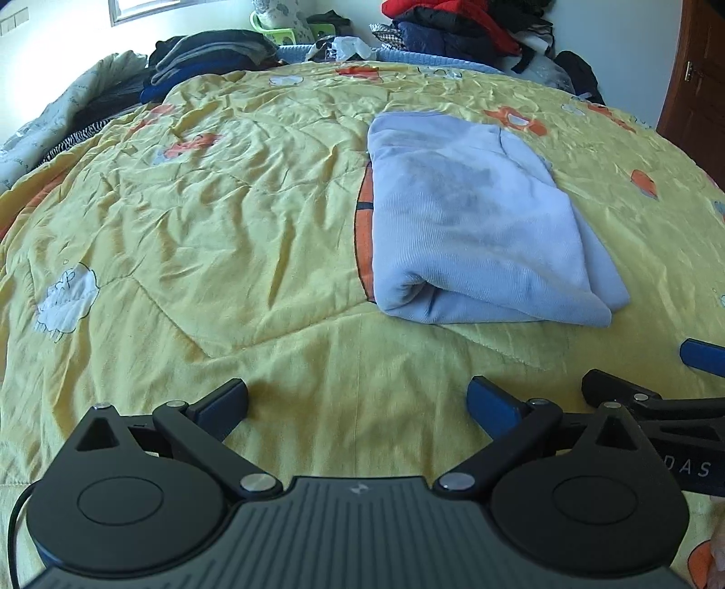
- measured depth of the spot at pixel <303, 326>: 16 cm
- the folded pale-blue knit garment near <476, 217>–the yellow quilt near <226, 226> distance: 16 cm
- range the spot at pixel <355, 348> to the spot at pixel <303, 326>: 3 cm
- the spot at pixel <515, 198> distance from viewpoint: 20 cm
